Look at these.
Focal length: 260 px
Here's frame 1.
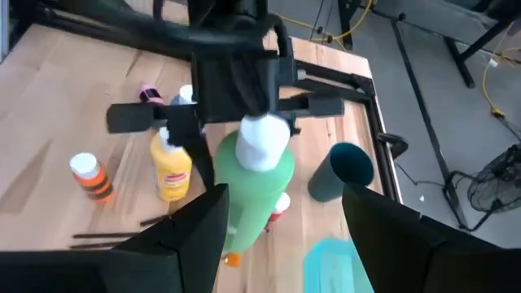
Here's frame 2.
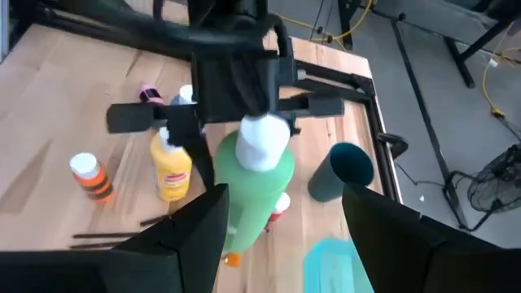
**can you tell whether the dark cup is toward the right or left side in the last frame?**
right

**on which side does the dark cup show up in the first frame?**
right

